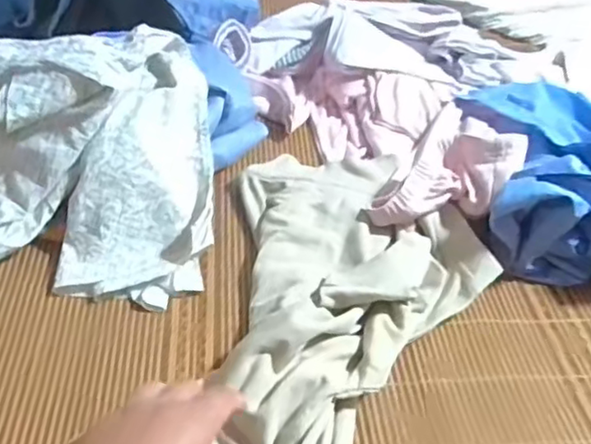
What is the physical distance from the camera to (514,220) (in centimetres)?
64.5

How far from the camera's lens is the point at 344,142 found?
2.763 feet

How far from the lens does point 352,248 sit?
64.6cm

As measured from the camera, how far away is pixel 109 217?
2.044 ft

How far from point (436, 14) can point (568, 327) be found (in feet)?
1.661

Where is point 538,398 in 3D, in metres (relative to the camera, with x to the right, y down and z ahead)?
(0.213, 0.155, 0.560)

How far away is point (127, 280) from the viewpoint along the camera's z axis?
1.970ft

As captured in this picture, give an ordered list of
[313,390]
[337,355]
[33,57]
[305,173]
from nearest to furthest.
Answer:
[313,390] < [337,355] < [33,57] < [305,173]

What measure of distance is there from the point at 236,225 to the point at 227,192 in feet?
0.204

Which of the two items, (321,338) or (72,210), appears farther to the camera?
(72,210)

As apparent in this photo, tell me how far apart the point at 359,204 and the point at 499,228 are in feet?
0.468

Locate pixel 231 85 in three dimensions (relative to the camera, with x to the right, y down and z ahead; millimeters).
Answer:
(-75, -157, 762)

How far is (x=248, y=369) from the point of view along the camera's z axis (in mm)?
508

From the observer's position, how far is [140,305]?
0.596 meters

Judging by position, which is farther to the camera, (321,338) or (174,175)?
(174,175)

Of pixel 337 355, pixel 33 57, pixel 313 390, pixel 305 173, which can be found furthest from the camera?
pixel 305 173

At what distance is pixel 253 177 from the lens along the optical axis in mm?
730

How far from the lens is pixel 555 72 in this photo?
968mm

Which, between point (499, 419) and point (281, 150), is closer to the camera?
point (499, 419)

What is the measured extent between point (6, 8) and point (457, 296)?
0.672 meters

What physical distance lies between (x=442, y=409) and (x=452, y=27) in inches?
23.30

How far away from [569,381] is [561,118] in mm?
362

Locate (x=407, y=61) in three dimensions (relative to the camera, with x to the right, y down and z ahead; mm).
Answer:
(152, -216, 907)
